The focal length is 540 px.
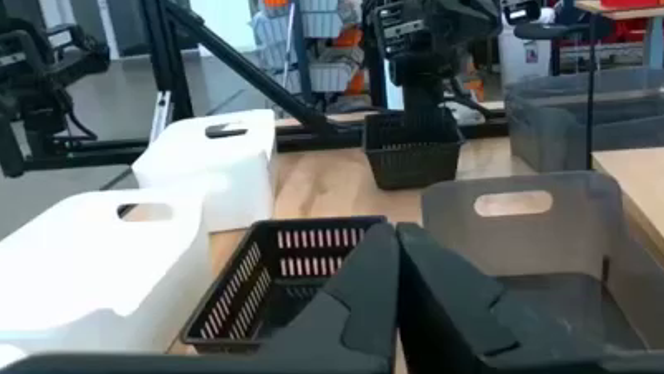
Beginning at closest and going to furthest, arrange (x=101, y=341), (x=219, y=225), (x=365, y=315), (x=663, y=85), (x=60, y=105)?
1. (x=365, y=315)
2. (x=101, y=341)
3. (x=219, y=225)
4. (x=663, y=85)
5. (x=60, y=105)

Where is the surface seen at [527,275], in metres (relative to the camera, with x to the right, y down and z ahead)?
(0.150, 0.067, 0.411)

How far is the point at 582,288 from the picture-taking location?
0.386 m

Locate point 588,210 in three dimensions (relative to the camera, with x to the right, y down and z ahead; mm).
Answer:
(192, 18, 395)

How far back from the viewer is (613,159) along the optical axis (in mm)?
479

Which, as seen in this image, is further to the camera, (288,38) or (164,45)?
(288,38)

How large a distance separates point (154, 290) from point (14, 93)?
557mm

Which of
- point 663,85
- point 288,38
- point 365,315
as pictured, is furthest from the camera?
point 288,38

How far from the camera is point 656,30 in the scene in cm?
211.0

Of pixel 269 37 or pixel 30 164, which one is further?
pixel 269 37

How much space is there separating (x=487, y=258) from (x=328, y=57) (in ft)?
7.500

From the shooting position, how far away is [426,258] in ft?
0.284

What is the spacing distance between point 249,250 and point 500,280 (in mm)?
198

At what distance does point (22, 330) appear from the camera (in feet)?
0.981

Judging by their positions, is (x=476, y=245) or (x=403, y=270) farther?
(x=476, y=245)

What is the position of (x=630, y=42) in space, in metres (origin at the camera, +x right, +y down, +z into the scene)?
(1.859, -0.903, 3.222)

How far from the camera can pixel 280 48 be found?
2.492 m

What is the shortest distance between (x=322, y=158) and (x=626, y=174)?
14.70 inches

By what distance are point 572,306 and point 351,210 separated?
24.1cm

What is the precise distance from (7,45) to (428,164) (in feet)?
1.943

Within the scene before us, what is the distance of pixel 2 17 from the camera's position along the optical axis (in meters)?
0.716

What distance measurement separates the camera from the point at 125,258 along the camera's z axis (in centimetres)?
46.4

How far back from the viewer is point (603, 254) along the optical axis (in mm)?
392
